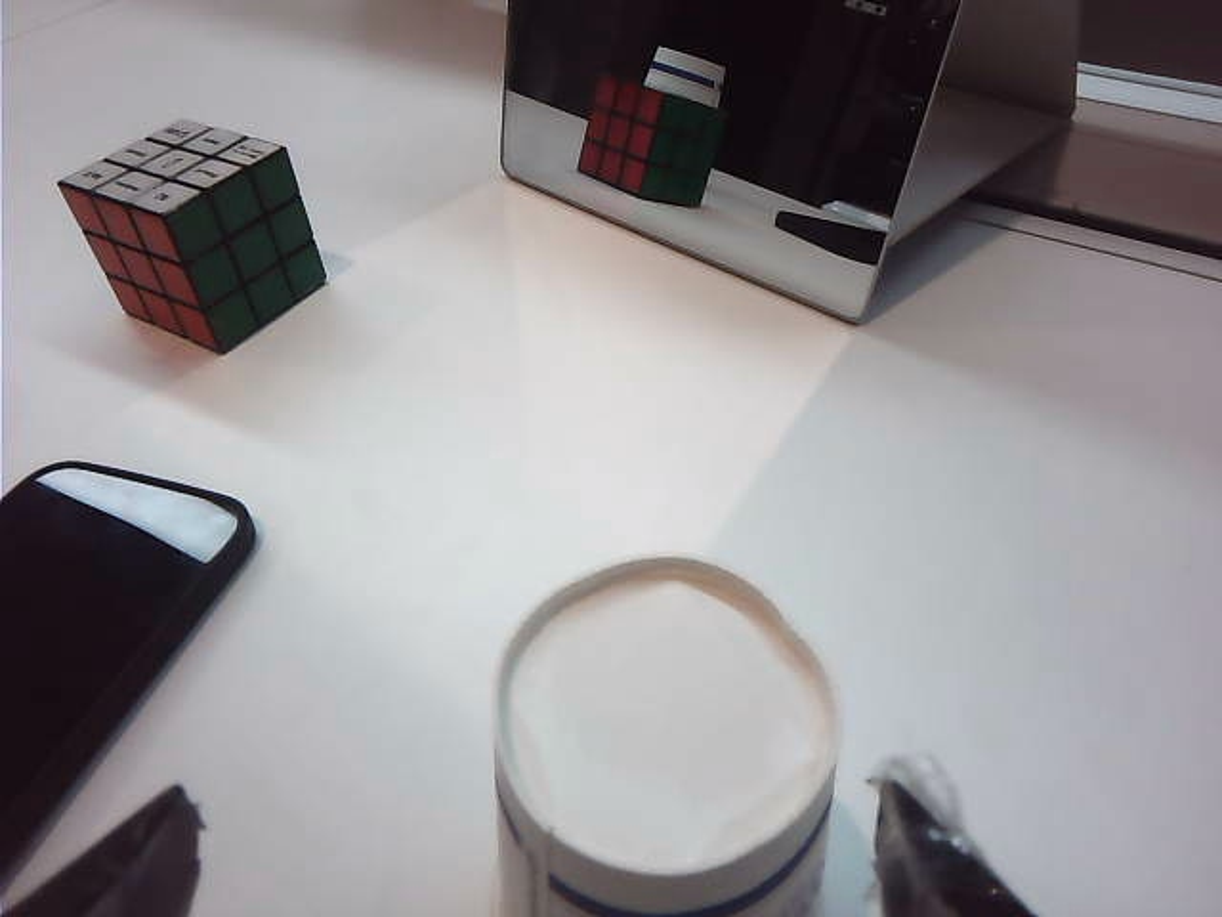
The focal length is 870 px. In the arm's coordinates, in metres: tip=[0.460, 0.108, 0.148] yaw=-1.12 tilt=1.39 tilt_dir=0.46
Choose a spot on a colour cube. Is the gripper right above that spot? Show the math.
Colour cube: at (193, 218)
Where the gripper would land: (559, 914)
Error right in the image ~ -0.143 m
Error up in the image ~ 0.225 m
Image right, in the arm's axes = (cos(yaw), sin(yaw)) = (cos(-1.12), sin(-1.12)) = (0.436, -0.900)
Image up, in the arm's axes = (-sin(yaw), cos(yaw)) = (0.900, 0.436)
Move = error right * image right + error up * image up = -0.143 * (0.436, -0.900) + 0.225 * (0.900, 0.436) = (0.140, 0.227) m
New position = tip + move = (0.460, 0.108) + (0.140, 0.227) = (0.600, 0.335) m
Length of the move = sqrt(0.140**2 + 0.227**2) = 0.267 m
Lined up (within 0.02 m)? 0.267 >= 0.02, so no
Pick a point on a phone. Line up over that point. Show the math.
Phone: at (117, 558)
Where the gripper would land: (559, 914)
Error right in the image ~ -0.139 m
Error up in the image ~ 0.115 m
Image right, in the arm's axes = (cos(yaw), sin(yaw)) = (cos(-1.12), sin(-1.12)) = (0.436, -0.900)
Image up, in the arm's axes = (-sin(yaw), cos(yaw)) = (0.900, 0.436)
Move = error right * image right + error up * image up = -0.139 * (0.436, -0.900) + 0.115 * (0.900, 0.436) = (0.043, 0.175) m
New position = tip + move = (0.460, 0.108) + (0.043, 0.175) = (0.503, 0.283) m
Length of the move = sqrt(0.043**2 + 0.175**2) = 0.180 m
Lined up before moving (within 0.02 m)? 0.180 >= 0.02, so no
